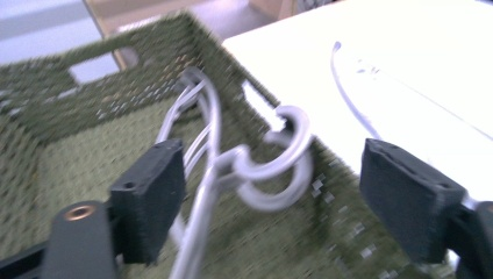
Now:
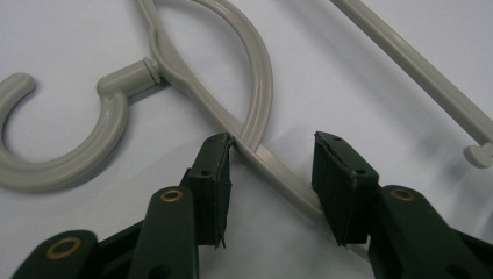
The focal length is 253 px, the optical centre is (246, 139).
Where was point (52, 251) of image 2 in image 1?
on the gripper
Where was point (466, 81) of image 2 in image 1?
out of view
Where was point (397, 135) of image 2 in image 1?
out of view
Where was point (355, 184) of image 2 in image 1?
on the gripper
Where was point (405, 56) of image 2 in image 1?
out of view
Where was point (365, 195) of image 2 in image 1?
on the gripper
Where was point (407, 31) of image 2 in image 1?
out of view
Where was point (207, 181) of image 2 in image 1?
on the gripper
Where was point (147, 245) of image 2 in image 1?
on the gripper
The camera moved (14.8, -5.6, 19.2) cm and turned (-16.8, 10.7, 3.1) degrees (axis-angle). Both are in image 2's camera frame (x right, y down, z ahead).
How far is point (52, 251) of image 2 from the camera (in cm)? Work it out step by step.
In image 1: it moves with the camera, so can't triangulate
Estimated depth ≈ 5.1 cm
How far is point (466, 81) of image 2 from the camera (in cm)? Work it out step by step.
In image 1: out of view, so can't triangulate
Estimated depth ≈ 13.8 cm
